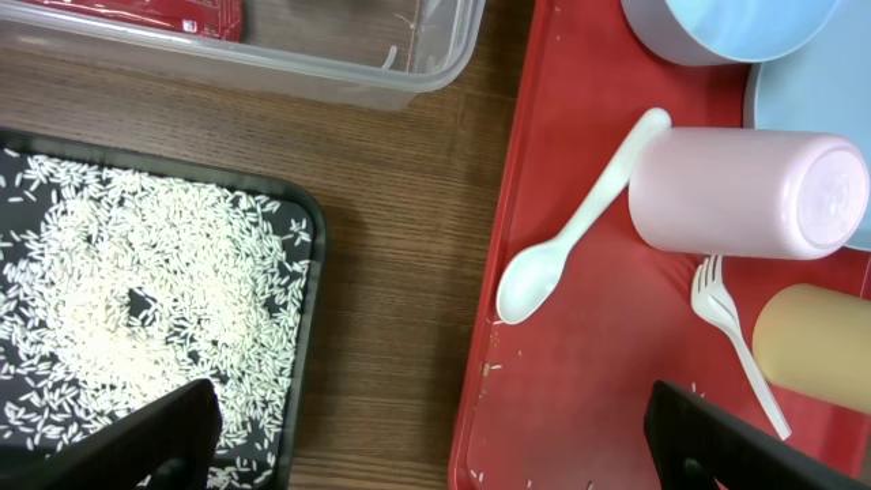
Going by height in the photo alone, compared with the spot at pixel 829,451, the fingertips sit higher.
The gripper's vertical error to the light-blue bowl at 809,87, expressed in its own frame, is 4.0 cm up.
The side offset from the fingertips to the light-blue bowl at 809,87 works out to 24.5 cm to the right.
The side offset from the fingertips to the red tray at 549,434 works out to 7.3 cm to the right.
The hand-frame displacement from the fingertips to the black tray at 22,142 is 19.9 cm to the left, 2.4 cm up and 14.1 cm forward.
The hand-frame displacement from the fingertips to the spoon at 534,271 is 5.8 cm to the right, 5.6 cm down and 15.8 cm forward.
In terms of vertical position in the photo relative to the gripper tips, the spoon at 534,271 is further up.
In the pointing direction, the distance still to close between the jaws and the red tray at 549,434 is 12.9 cm.
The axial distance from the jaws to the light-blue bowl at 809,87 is 23.3 cm.
